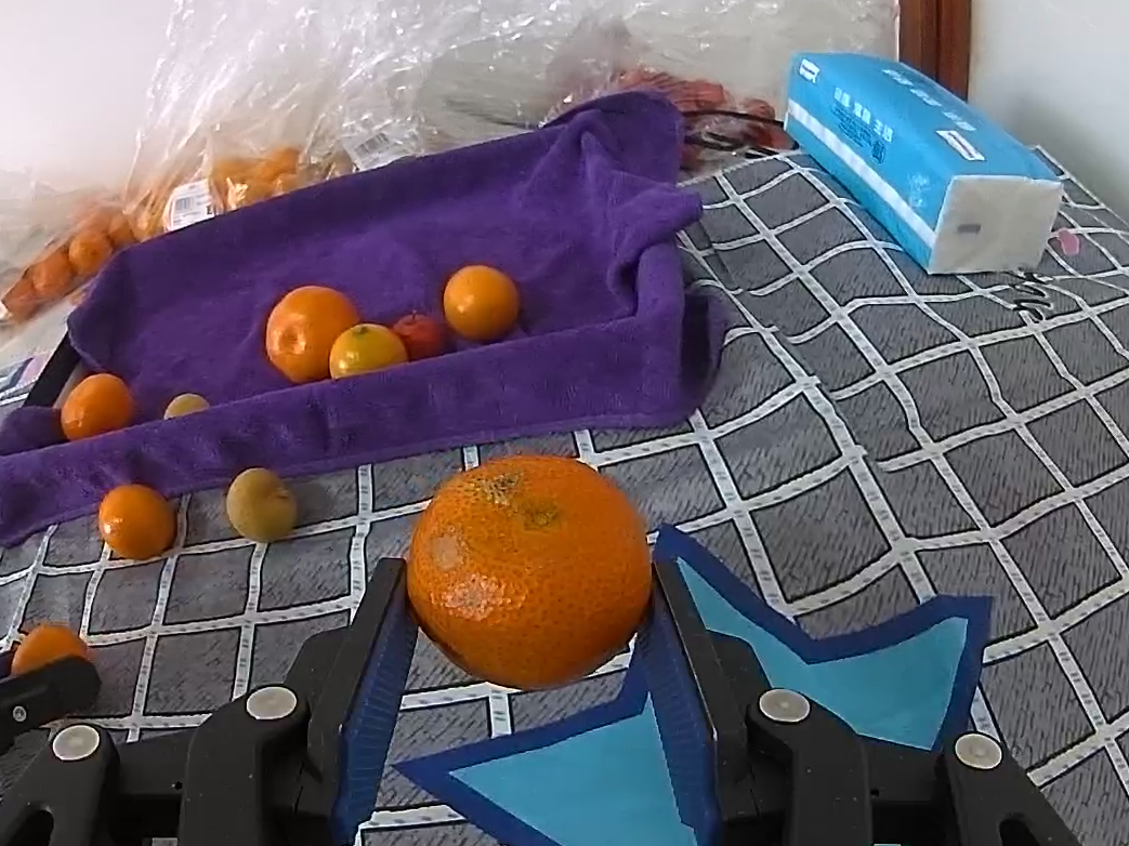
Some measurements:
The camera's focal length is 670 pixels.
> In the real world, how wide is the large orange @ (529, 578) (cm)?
4.0 centimeters
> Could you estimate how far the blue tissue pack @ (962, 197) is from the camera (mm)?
232 millimeters
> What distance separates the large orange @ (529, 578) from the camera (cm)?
9.8 centimeters
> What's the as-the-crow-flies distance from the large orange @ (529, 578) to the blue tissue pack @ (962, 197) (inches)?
10.1 inches
